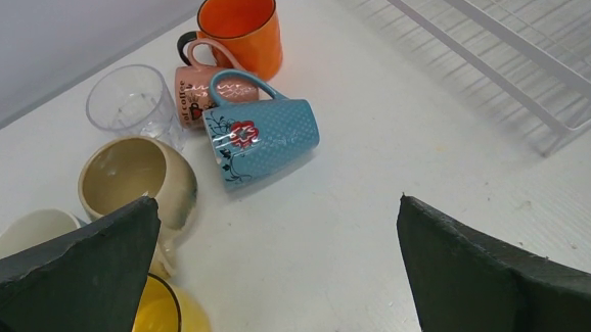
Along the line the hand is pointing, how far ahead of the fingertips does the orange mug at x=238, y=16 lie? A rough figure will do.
Roughly 36 centimeters
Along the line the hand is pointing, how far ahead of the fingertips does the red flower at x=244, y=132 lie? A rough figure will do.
Roughly 17 centimeters
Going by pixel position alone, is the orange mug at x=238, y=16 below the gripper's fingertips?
No
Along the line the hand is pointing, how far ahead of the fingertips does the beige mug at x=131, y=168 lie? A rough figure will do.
Roughly 16 centimeters
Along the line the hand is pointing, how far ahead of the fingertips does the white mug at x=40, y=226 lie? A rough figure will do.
Roughly 9 centimeters
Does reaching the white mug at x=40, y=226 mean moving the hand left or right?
Left
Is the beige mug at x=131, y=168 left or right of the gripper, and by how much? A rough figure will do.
15 centimeters left
